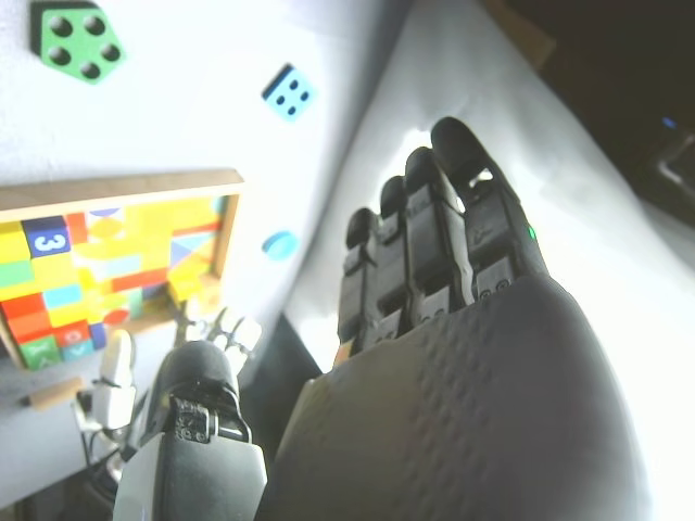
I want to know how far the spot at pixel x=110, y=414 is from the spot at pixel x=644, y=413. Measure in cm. about 56.5 cm
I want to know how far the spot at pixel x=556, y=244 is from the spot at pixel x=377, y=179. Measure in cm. about 24.2 cm
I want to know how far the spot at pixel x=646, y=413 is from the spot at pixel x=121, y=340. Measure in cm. about 56.1 cm
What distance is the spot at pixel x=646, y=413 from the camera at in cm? about 40.4 cm
